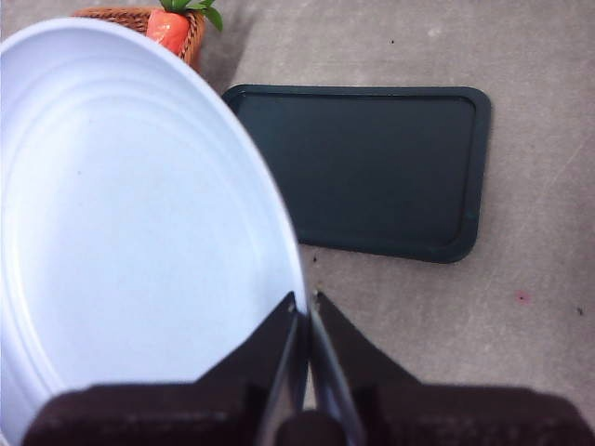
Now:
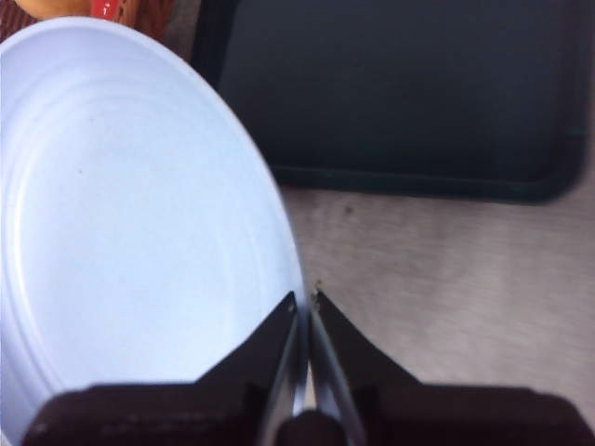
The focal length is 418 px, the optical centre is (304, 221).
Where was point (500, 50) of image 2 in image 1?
[422, 162]
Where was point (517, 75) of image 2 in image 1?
[432, 178]
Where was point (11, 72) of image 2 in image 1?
moved
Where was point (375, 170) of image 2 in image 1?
[335, 232]
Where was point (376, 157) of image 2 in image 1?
[337, 223]
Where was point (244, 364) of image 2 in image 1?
on the gripper
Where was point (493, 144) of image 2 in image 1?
[416, 220]
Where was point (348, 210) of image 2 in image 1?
[314, 259]
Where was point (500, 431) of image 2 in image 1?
on the gripper
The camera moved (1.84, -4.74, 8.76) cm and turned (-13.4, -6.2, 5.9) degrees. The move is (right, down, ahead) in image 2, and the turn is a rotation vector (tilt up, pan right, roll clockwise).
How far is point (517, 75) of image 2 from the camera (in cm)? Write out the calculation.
Match in image 1: (432, 178)
Lens distortion: small
Without the rotation = (432, 178) rotated by (13.4, 6.2, -5.9) degrees = (482, 54)
Shift in x = 482 - 517 = -35 px
Pixels from centre = 482 - 304 = 178 px
Depth = (focal length * move right - pixels from centre * move ahead) / shift = (418 * 1.84 - 178 * 8.76) / (-35) = (769.12 - 1559.28) / (-35) = -790.16 / (-35) = 22.6 cm
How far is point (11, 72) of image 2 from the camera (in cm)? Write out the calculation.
Match in image 1: it moved, so can't triangulate
Estimated depth ≈ 15.6 cm
